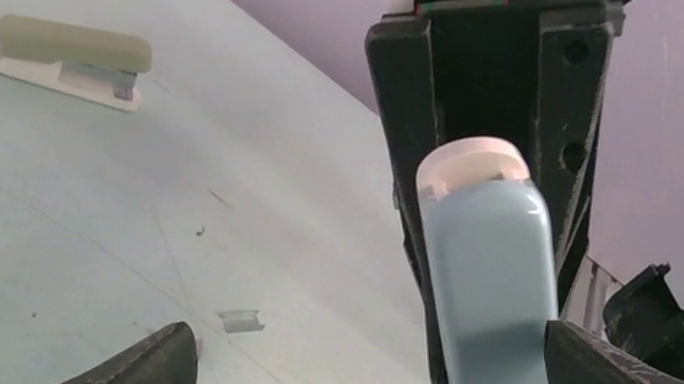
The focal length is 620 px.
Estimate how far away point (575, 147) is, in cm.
20.1
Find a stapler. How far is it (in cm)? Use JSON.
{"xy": [82, 61], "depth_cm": 46.3}
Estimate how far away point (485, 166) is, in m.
0.156
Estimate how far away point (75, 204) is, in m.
0.406
